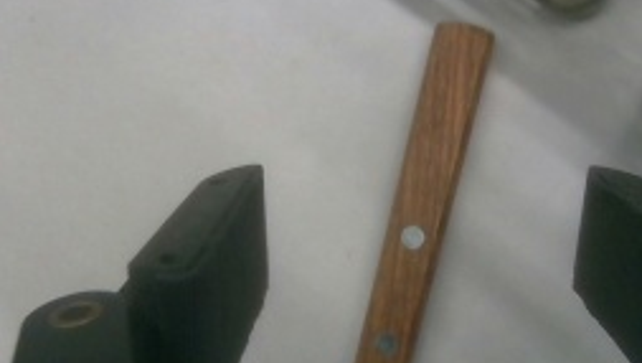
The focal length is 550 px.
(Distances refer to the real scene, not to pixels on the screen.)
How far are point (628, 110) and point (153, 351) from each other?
0.13 m

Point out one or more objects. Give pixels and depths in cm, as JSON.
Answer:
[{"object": "fork", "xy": [409, 242], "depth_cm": 13.8}]

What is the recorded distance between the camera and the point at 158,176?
17.0 centimetres

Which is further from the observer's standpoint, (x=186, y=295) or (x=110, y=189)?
(x=110, y=189)

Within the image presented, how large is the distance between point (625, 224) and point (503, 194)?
65mm

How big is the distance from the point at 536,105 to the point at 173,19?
0.378 feet

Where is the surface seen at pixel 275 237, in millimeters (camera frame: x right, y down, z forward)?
(-13, 16, 159)

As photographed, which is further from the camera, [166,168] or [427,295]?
[166,168]

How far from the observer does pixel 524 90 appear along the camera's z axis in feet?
0.50

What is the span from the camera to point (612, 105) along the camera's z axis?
0.14 meters

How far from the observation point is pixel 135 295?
0.230ft

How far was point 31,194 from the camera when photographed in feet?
0.58

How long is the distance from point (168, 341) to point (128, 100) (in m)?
0.12

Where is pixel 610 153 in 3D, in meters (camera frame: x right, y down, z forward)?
(0.079, -0.008, 0.143)

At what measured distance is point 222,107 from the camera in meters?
0.17

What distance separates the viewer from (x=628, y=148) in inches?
5.60

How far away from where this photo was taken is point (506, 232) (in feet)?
0.48

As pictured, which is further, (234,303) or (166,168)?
(166,168)
